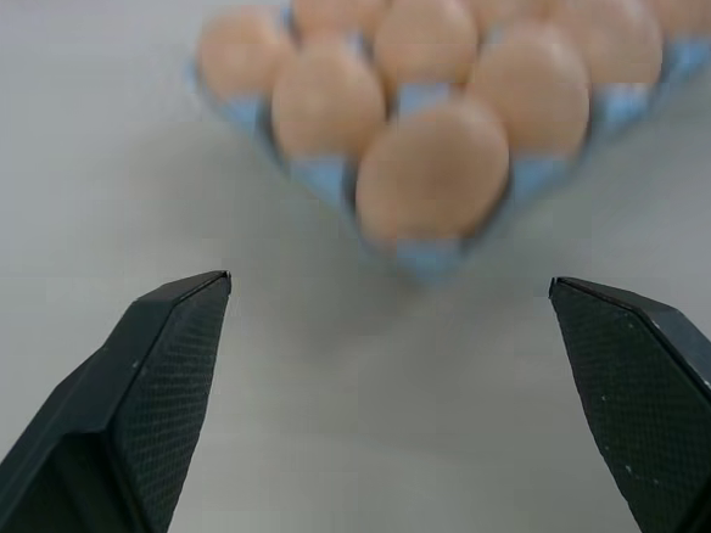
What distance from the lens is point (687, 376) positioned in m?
0.063

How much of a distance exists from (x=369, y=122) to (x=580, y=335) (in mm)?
92

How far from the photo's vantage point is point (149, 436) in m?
0.064

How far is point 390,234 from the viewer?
13.3 cm

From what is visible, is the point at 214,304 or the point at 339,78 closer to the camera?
the point at 214,304

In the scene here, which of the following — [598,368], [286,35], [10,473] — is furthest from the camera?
[286,35]

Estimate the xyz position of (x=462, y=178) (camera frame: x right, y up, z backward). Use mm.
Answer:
(28, 23, -126)

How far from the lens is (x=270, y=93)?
16.1cm

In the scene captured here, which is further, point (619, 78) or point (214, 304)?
point (619, 78)

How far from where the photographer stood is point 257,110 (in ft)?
0.528

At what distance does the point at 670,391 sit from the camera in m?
0.065

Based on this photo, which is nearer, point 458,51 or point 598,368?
point 598,368

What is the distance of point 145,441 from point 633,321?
73mm

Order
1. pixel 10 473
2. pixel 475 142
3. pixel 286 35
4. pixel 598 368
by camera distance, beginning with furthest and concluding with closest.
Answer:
pixel 286 35 > pixel 475 142 > pixel 598 368 > pixel 10 473

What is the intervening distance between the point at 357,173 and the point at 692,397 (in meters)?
0.105

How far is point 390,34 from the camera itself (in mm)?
166

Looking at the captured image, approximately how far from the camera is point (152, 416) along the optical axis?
2.57 inches

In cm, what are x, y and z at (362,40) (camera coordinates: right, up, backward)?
(0.2, 8.4, -17.7)

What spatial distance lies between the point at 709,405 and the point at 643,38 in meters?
0.138

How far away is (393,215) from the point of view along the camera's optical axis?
0.131 m

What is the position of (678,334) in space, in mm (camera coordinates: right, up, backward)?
(47, -10, -69)

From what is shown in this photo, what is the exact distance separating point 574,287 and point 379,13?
0.138 metres

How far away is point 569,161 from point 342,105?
7.1 cm
